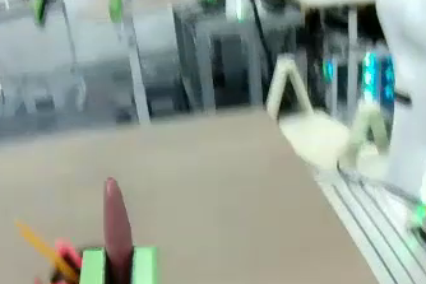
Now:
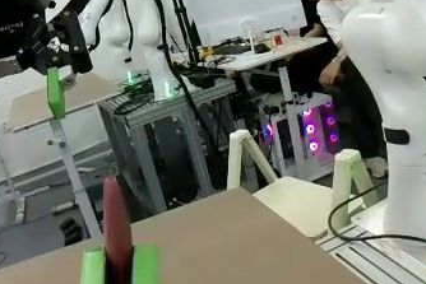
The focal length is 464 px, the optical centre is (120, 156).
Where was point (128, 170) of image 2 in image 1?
[188, 76]
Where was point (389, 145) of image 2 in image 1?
[396, 106]
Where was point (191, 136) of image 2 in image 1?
[253, 58]
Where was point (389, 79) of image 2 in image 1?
[406, 48]
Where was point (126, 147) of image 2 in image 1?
[190, 55]
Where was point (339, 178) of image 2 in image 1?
[358, 124]
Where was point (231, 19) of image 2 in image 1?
out of view
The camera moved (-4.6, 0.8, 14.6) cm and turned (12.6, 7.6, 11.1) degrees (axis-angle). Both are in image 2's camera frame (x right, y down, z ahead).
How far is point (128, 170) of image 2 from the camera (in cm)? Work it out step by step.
In image 1: (188, 76)
Lens distortion: small
With the camera's turn undone = (188, 76) rotated by (-12.6, -7.6, -11.1) degrees = (119, 173)
Disparity in x = 119 - 128 = -9 px, too small to triangulate
Depth by eye ≈ 286.4 cm
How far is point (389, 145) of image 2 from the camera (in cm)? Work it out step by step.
In image 1: (396, 106)
Lens distortion: too large to triangulate
Depth by eye ≈ 65.8 cm
